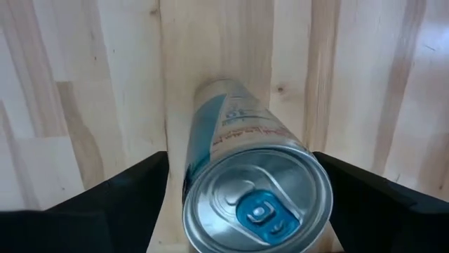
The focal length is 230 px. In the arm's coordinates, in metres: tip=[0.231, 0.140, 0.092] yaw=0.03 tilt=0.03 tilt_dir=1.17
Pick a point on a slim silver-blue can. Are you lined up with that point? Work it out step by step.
Slim silver-blue can: at (253, 190)
Where the gripper would land: (245, 163)
Gap right in the picture ≈ -0.001 m
Gap up in the picture ≈ 0.008 m (measured parallel to the ground, though from here the point appears below the landing spot)
Picture right, in the arm's axes = (cos(yaw), sin(yaw)) = (cos(0.03), sin(0.03)) = (1.000, 0.030)
Picture up, in the arm's axes = (-sin(yaw), cos(yaw)) = (-0.030, 1.000)
Move = gap right × picture right + gap up × picture up = -0.001 × (1.000, 0.030) + 0.008 × (-0.030, 1.000) = (-0.001, 0.008) m
New position = tip + move = (0.231, 0.140) + (-0.001, 0.008) = (0.230, 0.148) m
Length of the move = √((-0.001)² + 0.008²) = 0.008 m
Lined up (within 0.02 m)? 0.008 < 0.02, so yes
